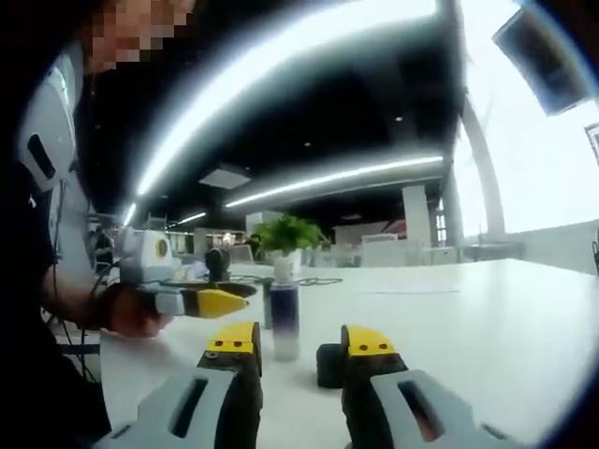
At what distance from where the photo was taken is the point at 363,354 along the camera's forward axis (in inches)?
2.80

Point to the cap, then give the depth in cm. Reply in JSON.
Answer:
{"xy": [328, 365], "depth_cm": 13.9}

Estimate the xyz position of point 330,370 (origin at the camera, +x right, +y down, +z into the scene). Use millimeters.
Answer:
(18, 118, 136)

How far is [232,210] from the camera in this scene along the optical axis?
16.551ft

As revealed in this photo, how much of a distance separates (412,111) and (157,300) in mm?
3193

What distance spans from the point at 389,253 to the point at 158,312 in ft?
4.711

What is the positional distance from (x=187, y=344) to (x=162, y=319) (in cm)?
6.6

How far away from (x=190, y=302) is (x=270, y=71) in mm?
2313

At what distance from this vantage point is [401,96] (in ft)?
6.363

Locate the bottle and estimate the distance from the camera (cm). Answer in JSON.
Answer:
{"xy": [284, 321], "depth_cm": 19.5}

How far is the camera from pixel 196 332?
241 mm

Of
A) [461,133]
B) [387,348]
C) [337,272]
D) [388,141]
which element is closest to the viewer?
[387,348]

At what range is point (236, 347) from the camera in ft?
0.211

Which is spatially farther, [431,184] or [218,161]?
[431,184]

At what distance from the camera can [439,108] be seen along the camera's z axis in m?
2.020

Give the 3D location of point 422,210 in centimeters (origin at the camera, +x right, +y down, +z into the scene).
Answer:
(298.4, -54.4, 460.5)

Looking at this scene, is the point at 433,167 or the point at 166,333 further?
the point at 433,167

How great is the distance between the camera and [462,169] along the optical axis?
2.590 metres

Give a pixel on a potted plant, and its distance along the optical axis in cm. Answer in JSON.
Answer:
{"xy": [287, 234], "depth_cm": 95.4}

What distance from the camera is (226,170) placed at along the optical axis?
3529mm
